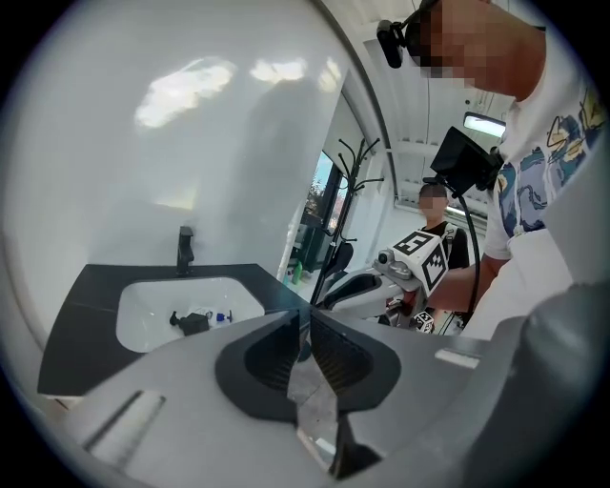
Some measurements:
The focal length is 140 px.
Of the surface at (196,291) and the surface at (334,202), the lower depth value goes to the surface at (196,291).
Between the surface at (246,169) and the surface at (389,187), the more distant from the lens is the surface at (389,187).
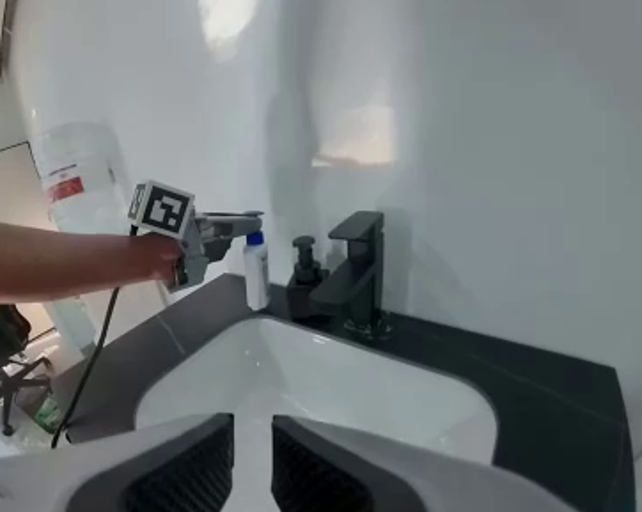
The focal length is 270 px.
Of the surface at (110,424) and the surface at (55,84), the lower depth value goes to the surface at (110,424).
Between the surface at (387,418) and the surface at (272,378), the more distant from the lens is the surface at (272,378).
